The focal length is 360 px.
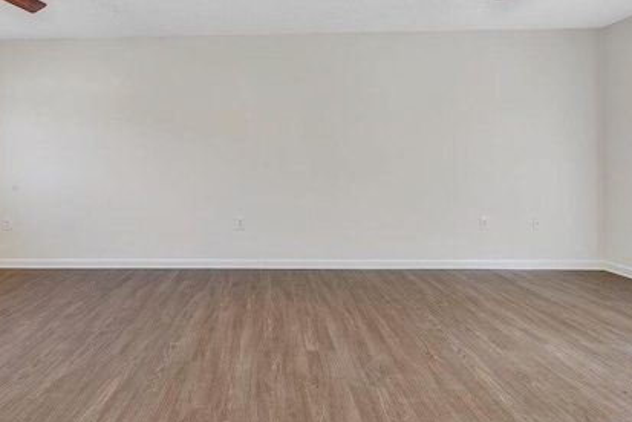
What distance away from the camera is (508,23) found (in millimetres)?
3758

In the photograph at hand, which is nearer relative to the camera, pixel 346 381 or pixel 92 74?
pixel 346 381

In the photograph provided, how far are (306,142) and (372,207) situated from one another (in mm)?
991

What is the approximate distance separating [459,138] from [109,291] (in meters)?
3.81

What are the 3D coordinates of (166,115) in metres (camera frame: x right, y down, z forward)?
(-1.66, -1.05, 3.62)

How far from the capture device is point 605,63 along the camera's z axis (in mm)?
4135

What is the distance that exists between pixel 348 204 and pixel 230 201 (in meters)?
1.28

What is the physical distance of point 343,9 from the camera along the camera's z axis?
310 centimetres

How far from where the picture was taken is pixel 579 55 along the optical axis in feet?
13.5

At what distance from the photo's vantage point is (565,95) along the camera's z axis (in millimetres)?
4162

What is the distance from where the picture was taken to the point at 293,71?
148 inches

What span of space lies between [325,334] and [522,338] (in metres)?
1.24

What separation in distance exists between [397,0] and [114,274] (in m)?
3.71

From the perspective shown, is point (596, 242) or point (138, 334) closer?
point (138, 334)

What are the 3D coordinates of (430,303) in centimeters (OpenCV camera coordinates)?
(86, 70, 317)

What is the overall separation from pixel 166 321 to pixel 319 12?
2.88 meters

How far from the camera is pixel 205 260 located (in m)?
3.86

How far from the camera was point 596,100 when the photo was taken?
13.8 ft

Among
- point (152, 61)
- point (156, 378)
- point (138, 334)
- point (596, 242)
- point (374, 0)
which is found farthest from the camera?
point (596, 242)

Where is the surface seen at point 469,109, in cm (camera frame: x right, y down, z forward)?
(157, -112, 406)

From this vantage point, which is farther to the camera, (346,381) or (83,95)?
(83,95)

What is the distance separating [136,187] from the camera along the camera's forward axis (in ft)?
12.0

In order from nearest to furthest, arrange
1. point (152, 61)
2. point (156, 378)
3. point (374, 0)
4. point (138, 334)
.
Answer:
point (156, 378) < point (138, 334) < point (374, 0) < point (152, 61)
